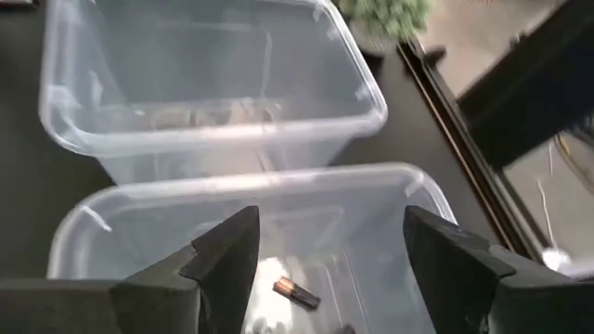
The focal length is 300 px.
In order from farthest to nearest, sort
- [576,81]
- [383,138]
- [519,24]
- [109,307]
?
[519,24], [576,81], [383,138], [109,307]

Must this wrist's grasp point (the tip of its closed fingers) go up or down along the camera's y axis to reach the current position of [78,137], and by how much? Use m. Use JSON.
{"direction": "up", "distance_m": 0.037}

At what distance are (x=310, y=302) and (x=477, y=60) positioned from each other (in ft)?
8.788

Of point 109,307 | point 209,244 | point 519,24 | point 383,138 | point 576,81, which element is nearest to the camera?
point 109,307

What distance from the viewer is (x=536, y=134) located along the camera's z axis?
110.6 cm

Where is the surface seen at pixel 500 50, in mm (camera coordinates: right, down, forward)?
(1716, -1013, 2542)

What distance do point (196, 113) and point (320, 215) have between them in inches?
8.88

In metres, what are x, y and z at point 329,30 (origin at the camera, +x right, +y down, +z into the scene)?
(0.032, -0.151, 0.326)

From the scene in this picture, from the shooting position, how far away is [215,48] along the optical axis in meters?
0.334

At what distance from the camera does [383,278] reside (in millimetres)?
292

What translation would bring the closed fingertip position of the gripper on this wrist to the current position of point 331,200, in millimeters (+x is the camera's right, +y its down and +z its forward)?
(15, 6, 127)

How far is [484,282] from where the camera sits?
6.4cm

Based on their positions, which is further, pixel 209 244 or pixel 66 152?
pixel 66 152

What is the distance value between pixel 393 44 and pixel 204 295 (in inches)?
21.63

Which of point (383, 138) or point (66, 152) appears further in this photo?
point (383, 138)

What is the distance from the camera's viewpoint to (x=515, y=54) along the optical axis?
1.417 m

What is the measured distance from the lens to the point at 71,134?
0.179 metres

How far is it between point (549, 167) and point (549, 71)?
1.267m

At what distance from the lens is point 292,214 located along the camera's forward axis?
0.788 feet

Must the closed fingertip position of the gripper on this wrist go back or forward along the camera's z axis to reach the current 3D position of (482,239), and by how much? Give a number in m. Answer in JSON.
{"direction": "back", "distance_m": 0.032}

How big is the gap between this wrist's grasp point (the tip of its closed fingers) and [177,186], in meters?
0.111

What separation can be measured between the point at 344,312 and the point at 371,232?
8.8 cm

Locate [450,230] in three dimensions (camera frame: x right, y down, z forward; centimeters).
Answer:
(4.2, 1.7, 8.2)

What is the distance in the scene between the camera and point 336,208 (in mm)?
250

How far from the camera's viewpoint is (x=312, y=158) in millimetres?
293

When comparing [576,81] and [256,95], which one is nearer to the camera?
[256,95]

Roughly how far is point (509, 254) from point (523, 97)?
51.98 inches
